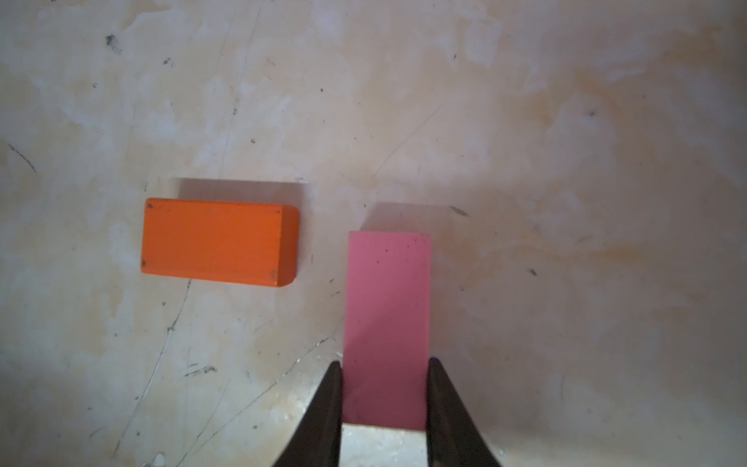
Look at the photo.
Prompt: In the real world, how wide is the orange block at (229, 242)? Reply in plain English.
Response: To grasp the orange block at (229, 242), the gripper must open about 28 millimeters.

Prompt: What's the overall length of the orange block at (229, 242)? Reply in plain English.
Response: From one end to the other, the orange block at (229, 242) is roughly 62 millimeters.

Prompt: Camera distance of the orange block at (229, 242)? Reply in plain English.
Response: Looking through the camera, the orange block at (229, 242) is about 100 millimeters away.

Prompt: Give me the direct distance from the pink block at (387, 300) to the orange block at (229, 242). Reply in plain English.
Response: Between the pink block at (387, 300) and the orange block at (229, 242), the distance is 64 millimeters.

